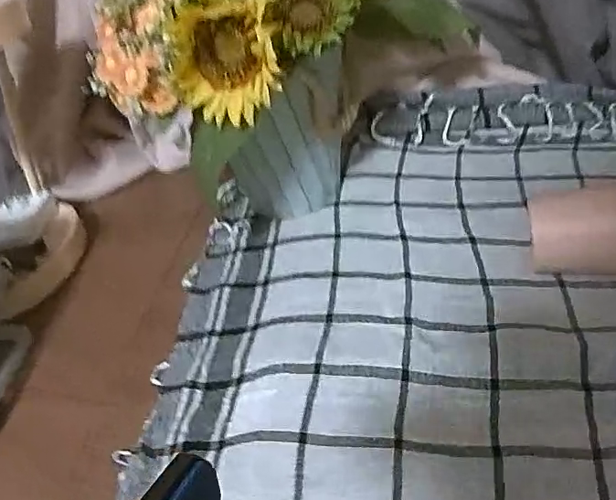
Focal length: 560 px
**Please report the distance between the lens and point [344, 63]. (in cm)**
48.7 centimeters

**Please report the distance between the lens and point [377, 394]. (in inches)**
14.1 inches

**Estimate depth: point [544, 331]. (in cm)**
36.4 centimeters

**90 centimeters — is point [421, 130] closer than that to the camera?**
yes

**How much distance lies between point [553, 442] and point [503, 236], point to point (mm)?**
207 millimeters

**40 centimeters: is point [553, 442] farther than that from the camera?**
no

